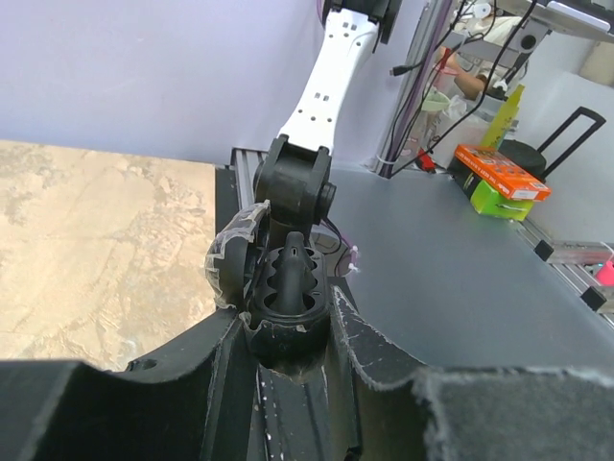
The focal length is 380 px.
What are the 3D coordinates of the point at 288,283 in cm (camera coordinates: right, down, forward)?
(-0.8, 1.6, 12.1)

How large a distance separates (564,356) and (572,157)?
7.218 feet

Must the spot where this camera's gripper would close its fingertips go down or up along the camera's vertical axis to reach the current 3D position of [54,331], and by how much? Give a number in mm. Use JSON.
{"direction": "down", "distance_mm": 66}

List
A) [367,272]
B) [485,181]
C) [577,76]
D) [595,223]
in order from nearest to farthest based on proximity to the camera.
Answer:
[367,272] → [485,181] → [595,223] → [577,76]

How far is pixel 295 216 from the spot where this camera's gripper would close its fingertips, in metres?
0.263

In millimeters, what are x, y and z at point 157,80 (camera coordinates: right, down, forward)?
(-250, -247, 598)

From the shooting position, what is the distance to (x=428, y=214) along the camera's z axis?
67.5 cm

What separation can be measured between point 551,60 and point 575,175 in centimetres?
81.9

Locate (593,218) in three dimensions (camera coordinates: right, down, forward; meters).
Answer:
(1.574, -0.084, 2.076)

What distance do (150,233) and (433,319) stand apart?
14.61 inches

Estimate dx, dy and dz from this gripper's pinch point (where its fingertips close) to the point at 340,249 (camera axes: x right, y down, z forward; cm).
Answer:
(4.6, -0.3, 37.4)

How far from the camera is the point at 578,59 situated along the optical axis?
2.260m

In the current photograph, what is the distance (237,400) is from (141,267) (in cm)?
38.0

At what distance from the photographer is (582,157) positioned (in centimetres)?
213.4

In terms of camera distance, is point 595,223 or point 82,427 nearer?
point 82,427

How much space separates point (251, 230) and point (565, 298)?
61.6 centimetres

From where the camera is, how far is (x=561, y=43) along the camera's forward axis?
2.343 meters

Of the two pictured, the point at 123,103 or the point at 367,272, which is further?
the point at 123,103

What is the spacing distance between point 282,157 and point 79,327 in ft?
0.841

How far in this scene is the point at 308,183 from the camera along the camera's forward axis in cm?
38.8

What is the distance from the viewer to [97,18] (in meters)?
0.533

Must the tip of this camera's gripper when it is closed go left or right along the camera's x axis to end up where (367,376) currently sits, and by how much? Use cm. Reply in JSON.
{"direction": "right", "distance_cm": 1.8}

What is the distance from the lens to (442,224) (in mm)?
661

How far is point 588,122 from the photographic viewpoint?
1807 millimetres

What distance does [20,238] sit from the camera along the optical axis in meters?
0.417

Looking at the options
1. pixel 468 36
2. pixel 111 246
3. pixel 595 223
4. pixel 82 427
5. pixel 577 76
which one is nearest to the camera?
pixel 82 427

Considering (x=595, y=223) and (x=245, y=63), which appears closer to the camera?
(x=245, y=63)
